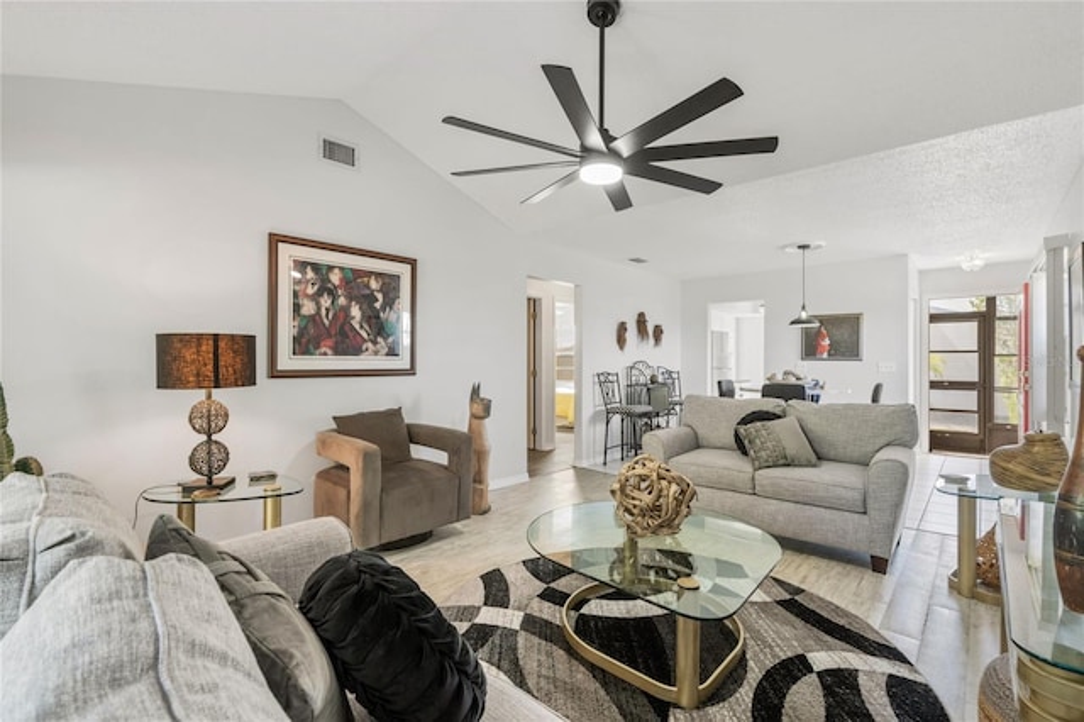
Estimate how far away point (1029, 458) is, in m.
1.875
